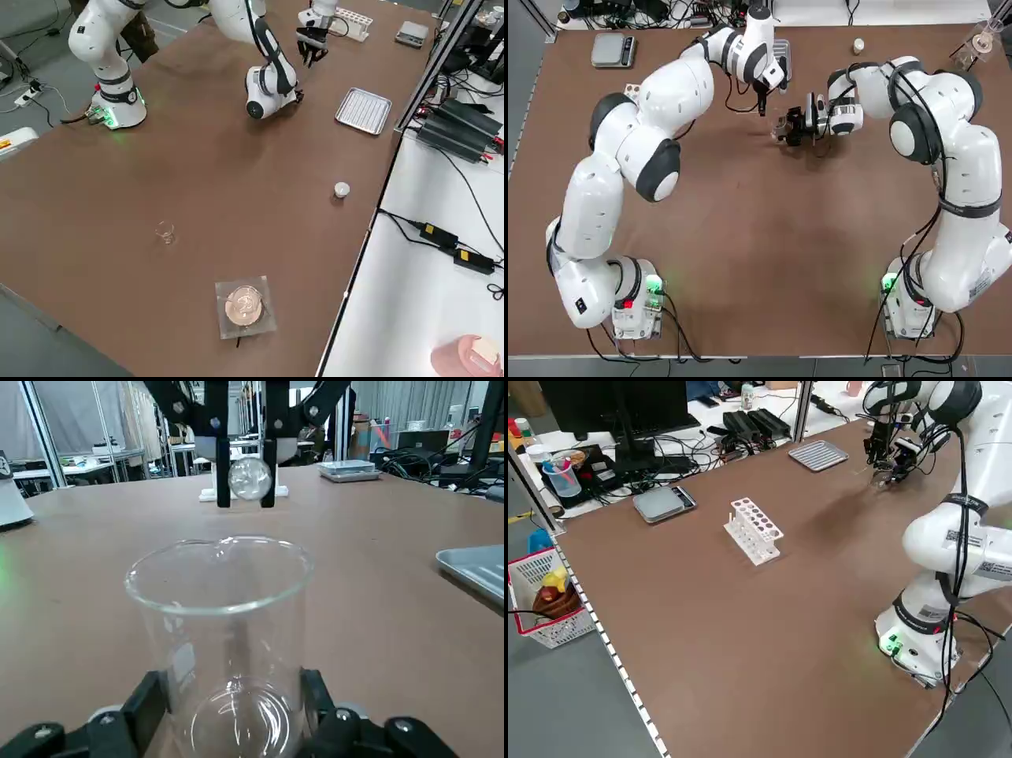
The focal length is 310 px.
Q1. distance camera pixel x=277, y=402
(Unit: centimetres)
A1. ~21 cm

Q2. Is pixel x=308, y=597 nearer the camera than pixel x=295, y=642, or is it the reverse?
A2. pixel x=295, y=642

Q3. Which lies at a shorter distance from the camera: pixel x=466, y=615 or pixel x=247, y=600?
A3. pixel x=247, y=600

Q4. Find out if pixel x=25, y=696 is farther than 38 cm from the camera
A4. no

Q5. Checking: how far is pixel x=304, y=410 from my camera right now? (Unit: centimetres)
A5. ~21 cm

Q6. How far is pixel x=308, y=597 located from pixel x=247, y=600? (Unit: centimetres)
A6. ~13 cm

